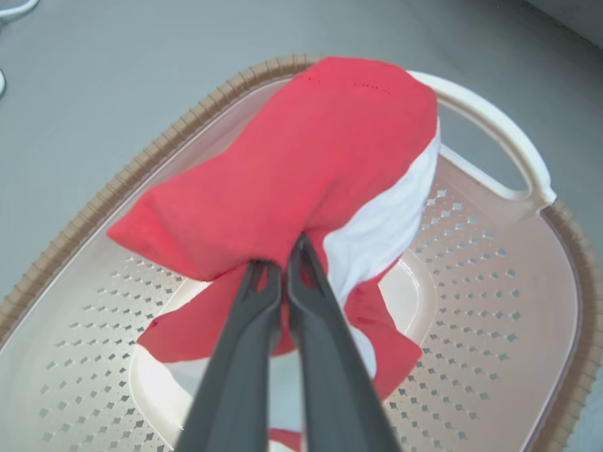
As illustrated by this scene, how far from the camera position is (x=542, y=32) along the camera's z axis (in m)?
0.389

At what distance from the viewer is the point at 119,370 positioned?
10.50 inches

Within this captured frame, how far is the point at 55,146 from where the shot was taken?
0.354 m

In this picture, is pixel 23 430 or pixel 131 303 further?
pixel 131 303

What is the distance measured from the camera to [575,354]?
0.550ft

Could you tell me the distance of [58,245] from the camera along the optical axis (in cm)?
17.1

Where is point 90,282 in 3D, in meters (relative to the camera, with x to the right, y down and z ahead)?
(-0.120, 0.032, 0.200)

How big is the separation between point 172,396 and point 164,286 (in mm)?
91

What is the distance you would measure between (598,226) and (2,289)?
1.851 ft

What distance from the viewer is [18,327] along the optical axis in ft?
0.566

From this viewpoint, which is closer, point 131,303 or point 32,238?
point 131,303

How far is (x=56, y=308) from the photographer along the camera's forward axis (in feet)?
0.615

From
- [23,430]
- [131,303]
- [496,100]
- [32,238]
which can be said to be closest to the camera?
[23,430]

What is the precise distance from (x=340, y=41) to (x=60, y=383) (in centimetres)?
39.5

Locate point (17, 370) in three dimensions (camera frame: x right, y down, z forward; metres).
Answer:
(-0.149, 0.076, 0.181)

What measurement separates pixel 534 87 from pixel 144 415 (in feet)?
1.585

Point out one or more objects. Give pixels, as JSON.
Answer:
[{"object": "clothing", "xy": [309, 155]}]

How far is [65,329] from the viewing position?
0.665 feet
